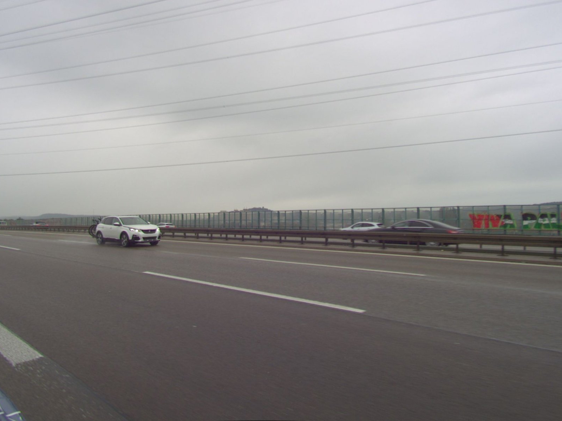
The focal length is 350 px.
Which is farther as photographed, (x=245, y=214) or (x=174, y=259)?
(x=245, y=214)

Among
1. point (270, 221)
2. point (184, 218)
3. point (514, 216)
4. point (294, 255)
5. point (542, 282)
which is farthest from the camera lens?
point (184, 218)

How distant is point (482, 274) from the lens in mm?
8072

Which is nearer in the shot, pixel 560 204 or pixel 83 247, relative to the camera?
pixel 83 247

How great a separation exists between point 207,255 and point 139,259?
2313 mm

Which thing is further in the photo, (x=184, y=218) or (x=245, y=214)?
(x=184, y=218)

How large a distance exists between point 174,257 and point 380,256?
6.99 m

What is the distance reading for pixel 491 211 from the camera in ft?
96.9

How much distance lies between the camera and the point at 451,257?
11.2m

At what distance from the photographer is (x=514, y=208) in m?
28.6

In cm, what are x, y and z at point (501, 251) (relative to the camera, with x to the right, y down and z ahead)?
(740, 132, 1220)

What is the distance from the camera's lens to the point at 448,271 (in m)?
8.56

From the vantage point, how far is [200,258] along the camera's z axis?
38.0 feet

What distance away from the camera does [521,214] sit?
28276 mm

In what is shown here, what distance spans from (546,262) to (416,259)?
3.32 meters

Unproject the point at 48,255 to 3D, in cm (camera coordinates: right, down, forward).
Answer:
(-912, 174, 1328)

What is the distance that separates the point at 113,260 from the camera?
1139 cm

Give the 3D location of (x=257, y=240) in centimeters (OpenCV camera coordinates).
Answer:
(-131, 159, 1902)

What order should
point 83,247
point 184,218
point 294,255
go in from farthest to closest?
point 184,218
point 83,247
point 294,255

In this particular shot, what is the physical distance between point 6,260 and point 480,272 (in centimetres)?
1470

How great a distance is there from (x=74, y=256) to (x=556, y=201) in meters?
31.4

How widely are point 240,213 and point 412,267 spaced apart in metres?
39.4

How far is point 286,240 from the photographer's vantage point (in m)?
18.1
